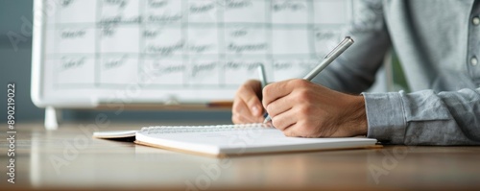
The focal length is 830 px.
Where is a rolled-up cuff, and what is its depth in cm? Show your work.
Location: (385, 117)
Edge pixels: (378, 93), (394, 143)
Apparent size = √((394 − 378)² + (143 − 93)²) = 52 px
True size ≈ 5.9 cm
Distance from the camera = focal length × true size / apparent size = 830 × 5.9 / 52 = 94.2 cm
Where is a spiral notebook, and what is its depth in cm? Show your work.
Location: (234, 138)
Edge pixels: (93, 135), (372, 144)
Apparent size = √((372 − 93)² + (144 − 135)²) = 279 px
True size ≈ 29.8 cm
Distance from the camera = focal length × true size / apparent size = 830 × 29.8 / 279 = 88.7 cm
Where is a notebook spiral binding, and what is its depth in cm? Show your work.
Location: (201, 128)
Edge pixels: (140, 131), (271, 126)
Apparent size = √((271 − 140)² + (131 − 126)²) = 131 px
True size ≈ 15.6 cm
Distance from the camera = focal length × true size / apparent size = 830 × 15.6 / 131 = 98.8 cm
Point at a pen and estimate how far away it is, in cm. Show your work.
Location: (325, 61)
Edge pixels: (263, 122), (350, 37)
Apparent size = √((350 − 263)² + (122 − 37)²) = 122 px
True size ≈ 14.2 cm
Distance from the camera = focal length × true size / apparent size = 830 × 14.2 / 122 = 96.6 cm
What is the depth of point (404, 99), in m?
0.929
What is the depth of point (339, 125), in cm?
93.1
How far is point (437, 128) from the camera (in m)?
0.925
